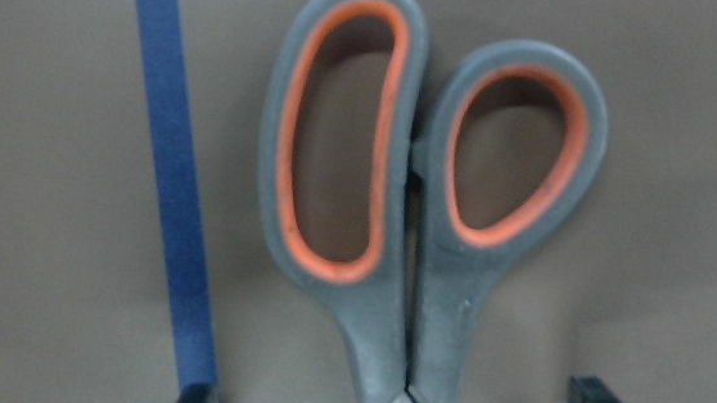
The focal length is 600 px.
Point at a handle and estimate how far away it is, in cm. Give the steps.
Location: (360, 289)
Endpoints: (259, 193), (403, 203)
Size in the image = √((403 - 259)² + (203 - 193)²) = 144 px
Actual size ≈ 3.4 cm
Depth = focal length × actual size / size in the image = 600 × 3.4 / 144 = 14.2 cm
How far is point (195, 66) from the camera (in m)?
0.144
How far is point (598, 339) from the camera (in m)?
0.152
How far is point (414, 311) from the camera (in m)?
0.143
